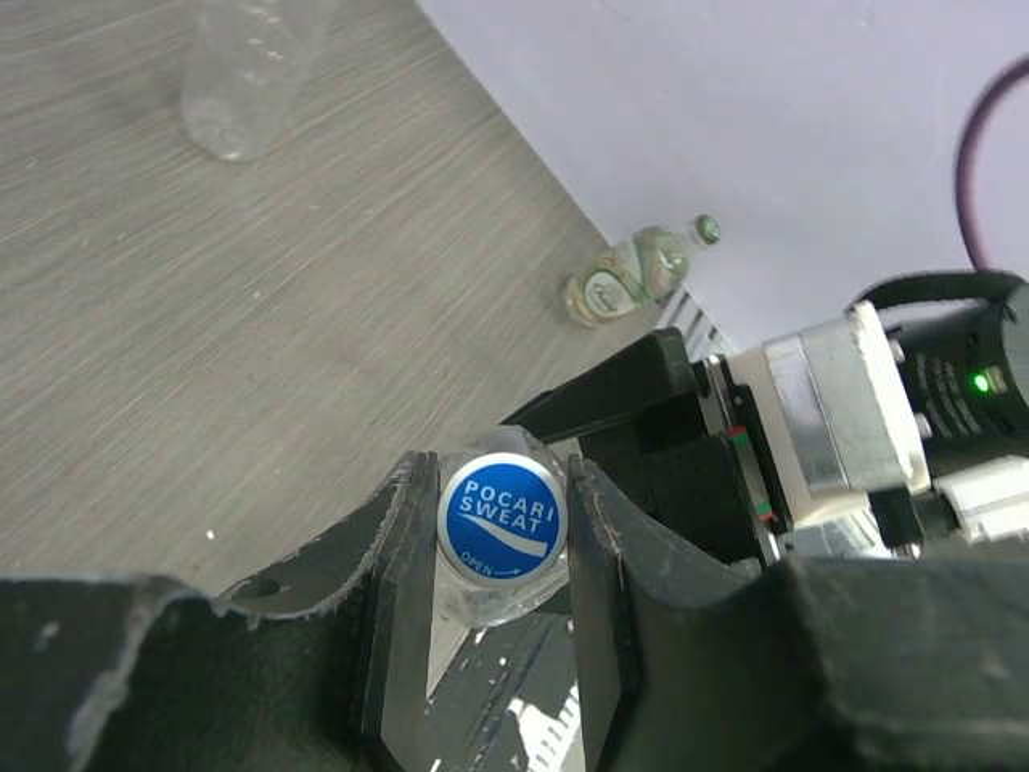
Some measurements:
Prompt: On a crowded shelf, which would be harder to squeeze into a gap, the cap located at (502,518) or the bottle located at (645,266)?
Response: the bottle

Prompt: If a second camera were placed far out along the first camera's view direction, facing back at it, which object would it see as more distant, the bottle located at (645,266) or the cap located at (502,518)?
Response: the cap

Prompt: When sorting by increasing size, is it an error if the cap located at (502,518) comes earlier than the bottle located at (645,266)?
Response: no

